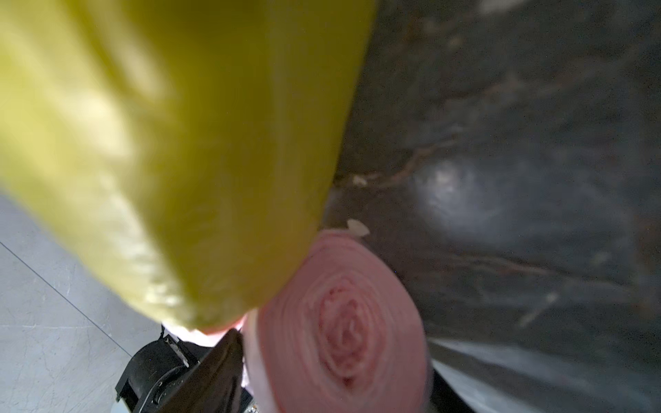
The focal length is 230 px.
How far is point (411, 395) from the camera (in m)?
0.064
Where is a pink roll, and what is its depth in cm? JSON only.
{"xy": [336, 346], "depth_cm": 6.3}
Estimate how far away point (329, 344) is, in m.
0.063
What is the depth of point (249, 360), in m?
0.063
